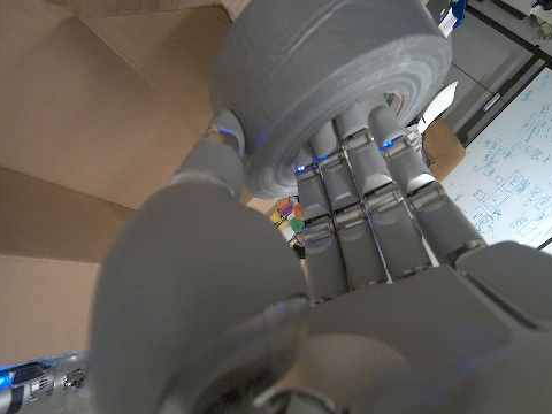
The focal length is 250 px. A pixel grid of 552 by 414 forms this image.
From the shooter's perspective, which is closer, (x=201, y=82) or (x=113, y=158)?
(x=201, y=82)

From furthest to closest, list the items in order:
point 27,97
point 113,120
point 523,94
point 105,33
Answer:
1. point 523,94
2. point 113,120
3. point 27,97
4. point 105,33

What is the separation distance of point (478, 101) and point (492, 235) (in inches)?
32.33

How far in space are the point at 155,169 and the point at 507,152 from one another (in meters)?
1.948

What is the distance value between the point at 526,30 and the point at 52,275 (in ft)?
7.706

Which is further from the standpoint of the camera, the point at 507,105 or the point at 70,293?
the point at 507,105

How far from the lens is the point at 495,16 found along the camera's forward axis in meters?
1.522

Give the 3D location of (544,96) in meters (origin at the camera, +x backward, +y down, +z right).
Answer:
(-1.326, -0.604, 1.584)

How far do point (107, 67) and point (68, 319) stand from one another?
277 millimetres

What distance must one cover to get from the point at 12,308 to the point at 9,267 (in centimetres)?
4.2

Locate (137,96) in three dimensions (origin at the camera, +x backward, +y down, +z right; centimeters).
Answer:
(-37.1, -13.3, -17.7)

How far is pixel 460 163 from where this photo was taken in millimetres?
1611

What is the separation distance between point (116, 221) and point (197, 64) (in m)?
0.324

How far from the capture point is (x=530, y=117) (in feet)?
4.477

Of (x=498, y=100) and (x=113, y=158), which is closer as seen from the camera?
(x=113, y=158)

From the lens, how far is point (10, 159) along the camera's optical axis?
1.133 feet

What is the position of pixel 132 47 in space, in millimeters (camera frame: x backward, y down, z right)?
(-204, -104, -100)

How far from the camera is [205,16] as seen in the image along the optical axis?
0.162 metres

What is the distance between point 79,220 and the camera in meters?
0.380

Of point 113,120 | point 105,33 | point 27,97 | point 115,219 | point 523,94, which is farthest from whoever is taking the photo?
point 523,94

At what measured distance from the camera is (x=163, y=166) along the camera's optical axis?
46.9cm

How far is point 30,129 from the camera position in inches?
13.22

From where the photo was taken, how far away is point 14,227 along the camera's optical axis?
0.303 meters
